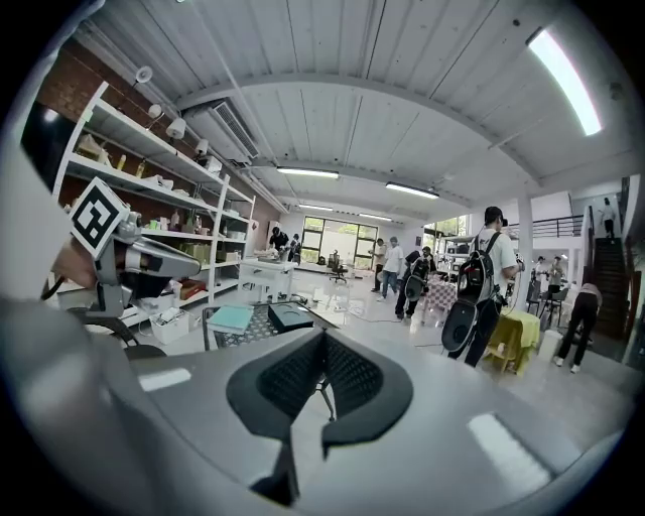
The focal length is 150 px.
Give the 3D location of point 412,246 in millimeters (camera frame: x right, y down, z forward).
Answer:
(3043, -249, 4964)

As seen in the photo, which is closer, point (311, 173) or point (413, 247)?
point (311, 173)

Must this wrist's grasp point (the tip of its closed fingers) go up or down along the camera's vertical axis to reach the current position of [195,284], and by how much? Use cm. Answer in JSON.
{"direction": "down", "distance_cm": 40.9}

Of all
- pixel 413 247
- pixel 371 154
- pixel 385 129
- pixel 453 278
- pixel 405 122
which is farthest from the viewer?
pixel 413 247

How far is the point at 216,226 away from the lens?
194.5 cm

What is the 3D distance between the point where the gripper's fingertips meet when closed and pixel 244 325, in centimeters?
65.7

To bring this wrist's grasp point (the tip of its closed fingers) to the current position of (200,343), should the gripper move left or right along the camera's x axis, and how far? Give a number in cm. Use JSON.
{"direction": "left", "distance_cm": 125.7}

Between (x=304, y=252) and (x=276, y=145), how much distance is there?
335.7 centimetres

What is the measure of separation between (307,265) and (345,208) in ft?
7.552

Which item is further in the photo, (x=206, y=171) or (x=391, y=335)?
(x=391, y=335)

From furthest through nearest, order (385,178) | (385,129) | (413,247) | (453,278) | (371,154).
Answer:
(413,247) > (453,278) > (385,178) > (371,154) > (385,129)

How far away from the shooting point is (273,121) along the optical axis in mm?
1802

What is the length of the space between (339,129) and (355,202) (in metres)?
2.865

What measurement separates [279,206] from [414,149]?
4.194 m

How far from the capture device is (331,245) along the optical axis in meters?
5.086

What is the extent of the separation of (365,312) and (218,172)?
3433 mm

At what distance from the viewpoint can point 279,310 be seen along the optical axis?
2.404 feet

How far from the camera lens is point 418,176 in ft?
8.797

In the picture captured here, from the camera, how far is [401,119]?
1457 mm

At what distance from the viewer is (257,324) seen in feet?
2.285

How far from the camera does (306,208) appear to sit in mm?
5105

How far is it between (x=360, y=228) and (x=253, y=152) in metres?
3.811

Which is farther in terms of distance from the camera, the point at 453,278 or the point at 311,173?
the point at 453,278

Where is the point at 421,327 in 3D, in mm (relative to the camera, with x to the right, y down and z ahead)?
(1643, 1274, 2231)

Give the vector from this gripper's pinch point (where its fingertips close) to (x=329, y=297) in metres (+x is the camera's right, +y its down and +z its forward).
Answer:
(0.062, 0.968, 3.303)

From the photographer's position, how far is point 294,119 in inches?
69.37

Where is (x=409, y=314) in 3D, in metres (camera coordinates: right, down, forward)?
(1.670, 1.240, 2.721)
